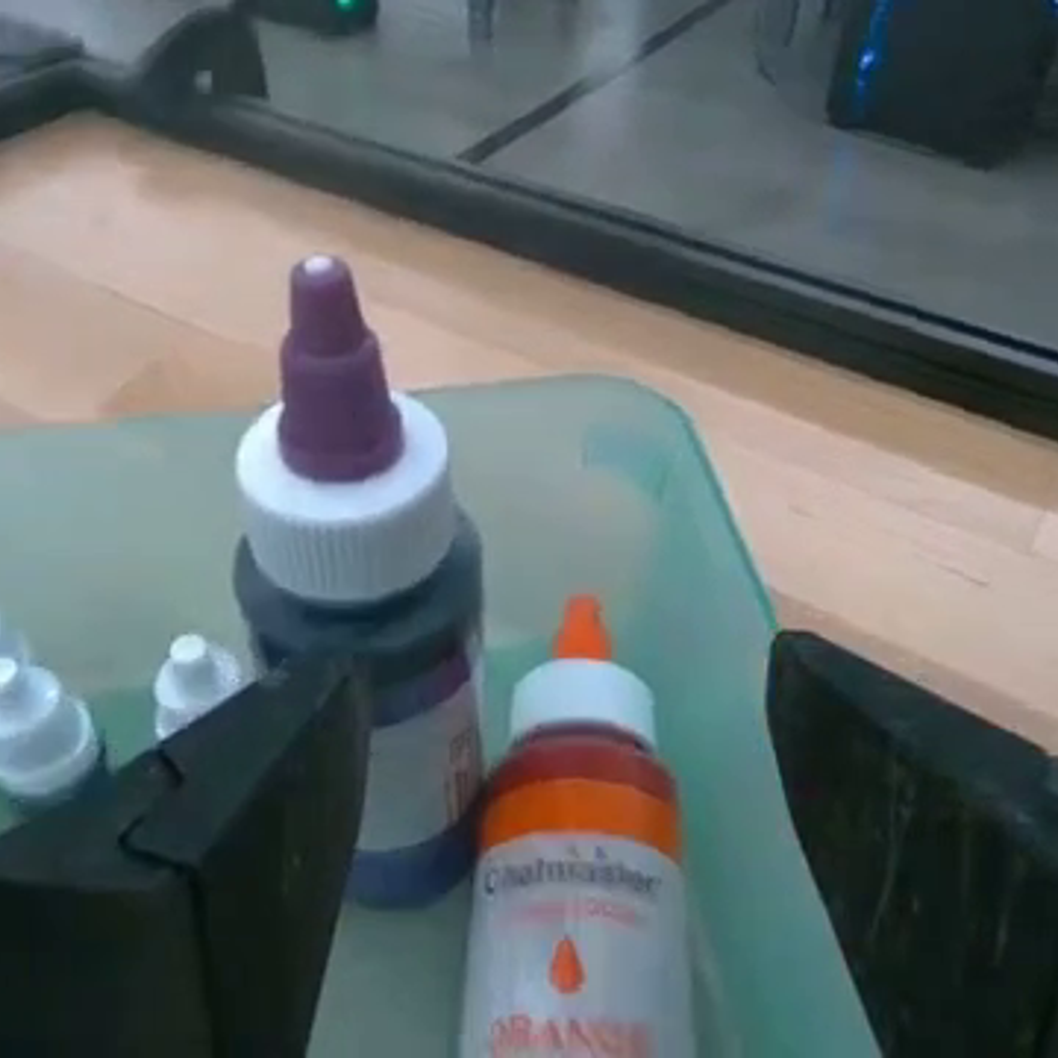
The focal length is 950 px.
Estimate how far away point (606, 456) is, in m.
0.17
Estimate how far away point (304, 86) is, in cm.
292.6
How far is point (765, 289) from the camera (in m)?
0.30
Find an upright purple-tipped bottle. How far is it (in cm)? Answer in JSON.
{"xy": [354, 559], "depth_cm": 11.5}
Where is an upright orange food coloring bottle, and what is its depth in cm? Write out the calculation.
Position in the image: (568, 839)
Edges: (480, 827), (680, 827)
Apparent span = 680 - 480 = 200 px
Physical span ≈ 3.2 cm
Distance = focal length * physical span / apparent span = 950 * 3.2 / 200 = 15.2 cm
